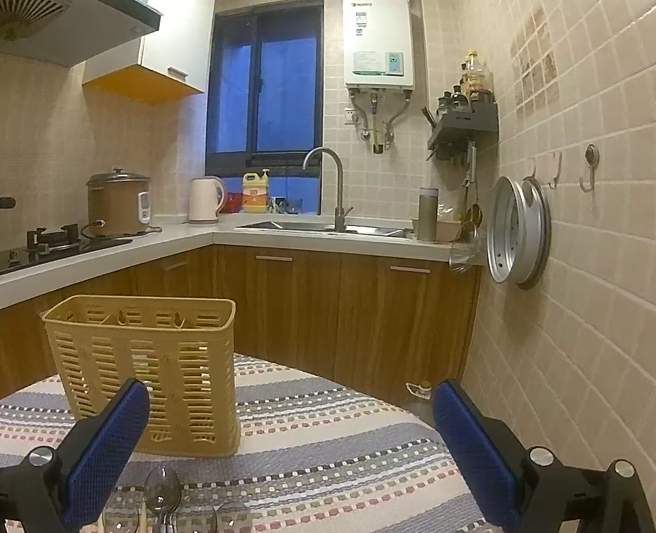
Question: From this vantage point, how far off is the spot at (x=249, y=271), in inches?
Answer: 51.9 inches

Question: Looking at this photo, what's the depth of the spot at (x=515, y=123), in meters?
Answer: 0.816 meters

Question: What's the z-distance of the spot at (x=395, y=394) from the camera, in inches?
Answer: 51.9 inches

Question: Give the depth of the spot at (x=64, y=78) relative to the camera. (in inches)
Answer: 38.5 inches

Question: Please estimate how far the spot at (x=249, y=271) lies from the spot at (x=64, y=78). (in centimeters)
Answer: 119.4 centimeters

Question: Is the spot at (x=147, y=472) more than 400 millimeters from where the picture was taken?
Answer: No

